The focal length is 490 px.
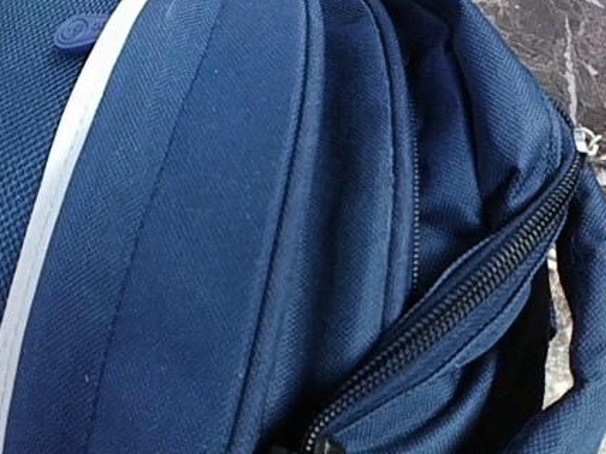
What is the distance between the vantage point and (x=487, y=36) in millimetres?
110

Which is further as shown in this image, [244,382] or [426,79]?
[426,79]

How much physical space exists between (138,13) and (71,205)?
56 millimetres

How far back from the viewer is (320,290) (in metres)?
0.103

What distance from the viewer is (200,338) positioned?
90 millimetres

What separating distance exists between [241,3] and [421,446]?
0.389 ft

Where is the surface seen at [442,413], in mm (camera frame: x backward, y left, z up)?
(-102, -32, -43)

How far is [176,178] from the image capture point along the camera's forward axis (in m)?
0.102

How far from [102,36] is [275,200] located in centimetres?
6.4

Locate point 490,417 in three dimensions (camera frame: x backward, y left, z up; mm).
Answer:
(-103, -44, -45)

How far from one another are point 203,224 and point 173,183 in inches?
0.47

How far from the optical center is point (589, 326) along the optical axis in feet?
0.298

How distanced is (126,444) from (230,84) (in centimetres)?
8.3

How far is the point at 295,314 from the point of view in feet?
0.328

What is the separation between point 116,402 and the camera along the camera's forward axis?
0.278ft

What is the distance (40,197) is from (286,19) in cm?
7.5

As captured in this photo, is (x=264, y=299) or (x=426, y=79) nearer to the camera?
(x=264, y=299)

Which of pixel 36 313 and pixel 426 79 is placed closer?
pixel 36 313

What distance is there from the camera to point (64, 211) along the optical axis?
0.096 meters

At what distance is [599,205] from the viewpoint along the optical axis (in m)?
0.101

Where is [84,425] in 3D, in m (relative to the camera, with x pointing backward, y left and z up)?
(-0.083, 0.042, -0.039)
